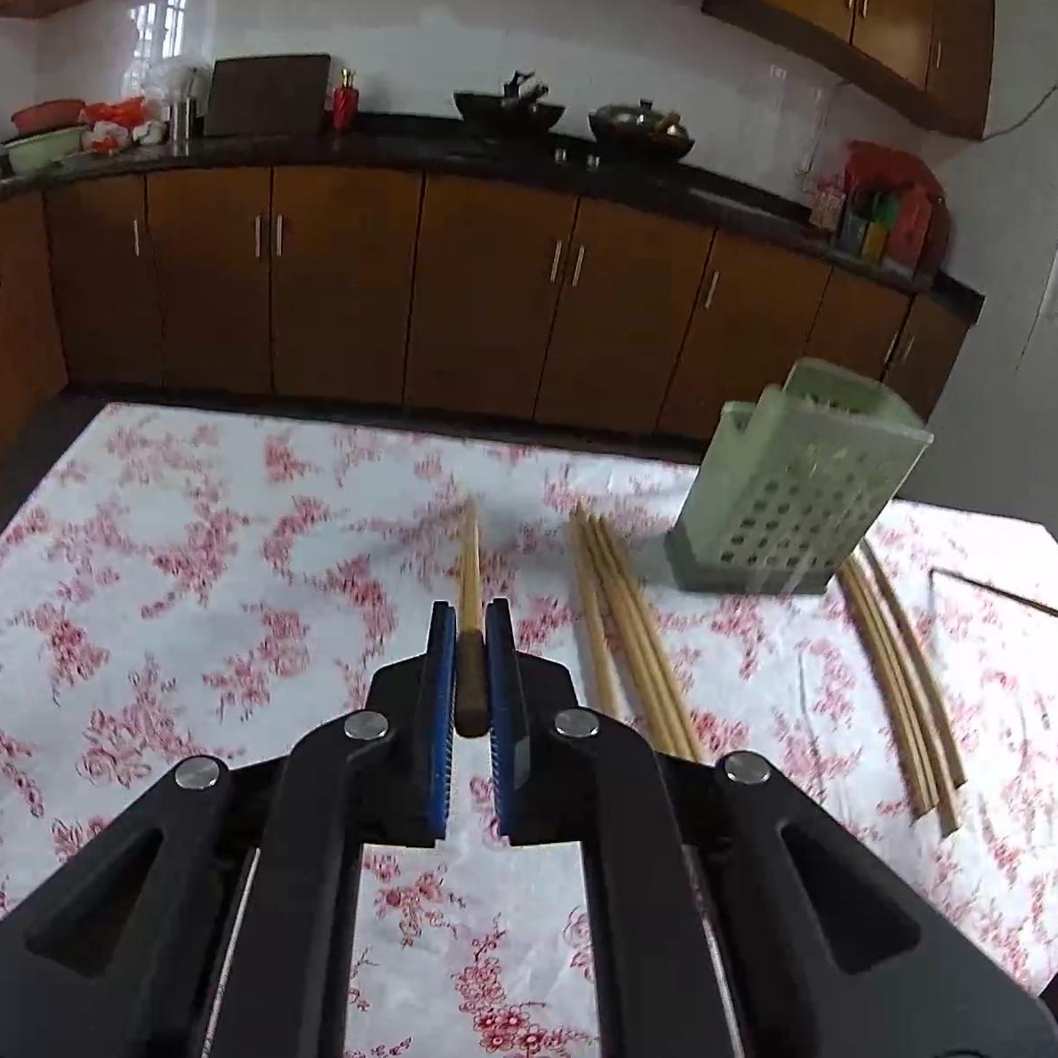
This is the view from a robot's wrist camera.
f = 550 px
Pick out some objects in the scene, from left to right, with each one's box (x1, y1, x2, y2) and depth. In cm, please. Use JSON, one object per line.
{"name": "red plastic bag", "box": [82, 96, 149, 130], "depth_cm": 129.6}
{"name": "black cutting board", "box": [204, 54, 332, 138], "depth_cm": 135.9}
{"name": "red bottle", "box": [332, 68, 359, 132], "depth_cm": 137.3}
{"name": "green plastic basket", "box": [667, 359, 933, 594], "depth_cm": 26.2}

